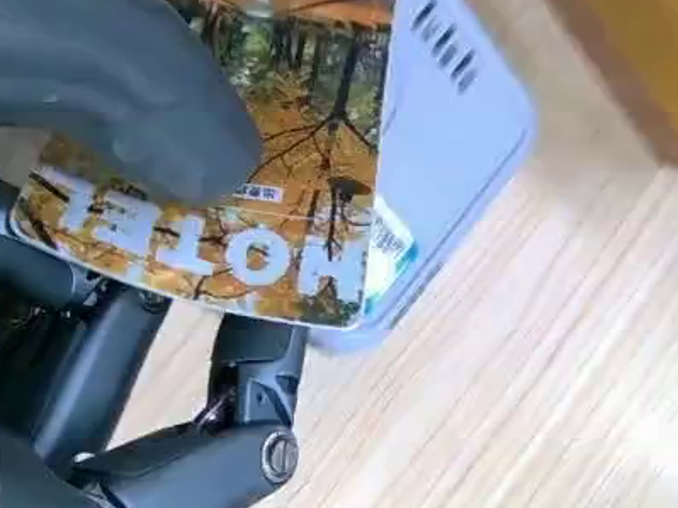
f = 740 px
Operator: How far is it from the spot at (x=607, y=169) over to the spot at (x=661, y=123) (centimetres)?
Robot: 2 cm
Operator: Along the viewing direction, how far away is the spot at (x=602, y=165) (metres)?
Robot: 0.26 m
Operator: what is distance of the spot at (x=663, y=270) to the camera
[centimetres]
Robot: 28 cm
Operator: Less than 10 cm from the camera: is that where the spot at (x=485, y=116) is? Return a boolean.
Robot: False
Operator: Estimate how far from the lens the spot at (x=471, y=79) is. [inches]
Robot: 8 in
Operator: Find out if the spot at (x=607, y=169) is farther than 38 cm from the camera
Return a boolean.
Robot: False
